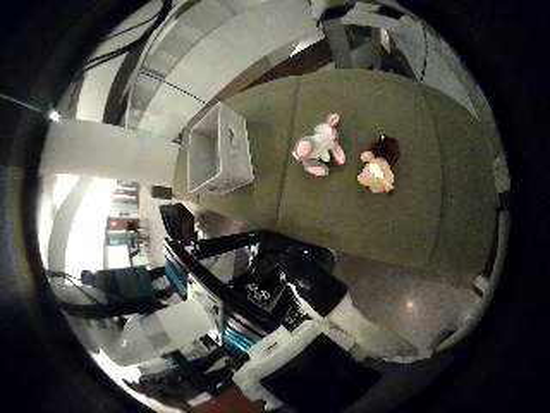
- How far away does pixel column 201, row 281 sit from the point where this was shot in centimeters?
- 25.9 cm.
- Depth of the olive green table @ column 361, row 215 from the viewer in centimeters?
- 33.1 cm.
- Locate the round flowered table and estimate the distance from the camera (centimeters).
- No round flowered table in view, so I can't say.
